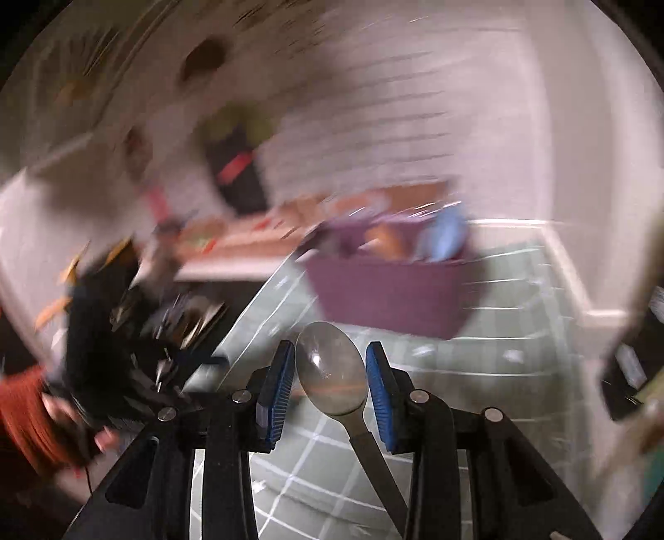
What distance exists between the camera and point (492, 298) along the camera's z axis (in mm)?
271

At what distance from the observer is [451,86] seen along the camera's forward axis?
0.756 ft

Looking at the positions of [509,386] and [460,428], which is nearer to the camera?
[460,428]

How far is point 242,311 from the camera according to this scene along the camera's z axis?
1.313ft

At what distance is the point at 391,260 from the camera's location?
222 mm

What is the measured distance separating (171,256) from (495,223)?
2.978 feet

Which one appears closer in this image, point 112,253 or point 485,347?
point 485,347

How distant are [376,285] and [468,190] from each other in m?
0.213

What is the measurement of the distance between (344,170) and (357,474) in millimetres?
392

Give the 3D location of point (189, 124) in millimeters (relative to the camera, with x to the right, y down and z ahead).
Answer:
(-308, -341, 413)

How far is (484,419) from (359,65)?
394mm

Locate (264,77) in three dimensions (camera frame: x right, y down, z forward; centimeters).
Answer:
(-10.8, -33.3, 30.8)

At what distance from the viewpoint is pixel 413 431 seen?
6.6cm

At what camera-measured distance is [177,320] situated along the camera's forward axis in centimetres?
37.3

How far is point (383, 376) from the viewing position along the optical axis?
91 millimetres

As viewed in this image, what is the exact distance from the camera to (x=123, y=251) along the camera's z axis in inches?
20.57

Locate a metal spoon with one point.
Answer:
(332,369)

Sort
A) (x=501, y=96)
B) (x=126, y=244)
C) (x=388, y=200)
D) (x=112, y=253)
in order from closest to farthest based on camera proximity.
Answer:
1. (x=501, y=96)
2. (x=388, y=200)
3. (x=112, y=253)
4. (x=126, y=244)
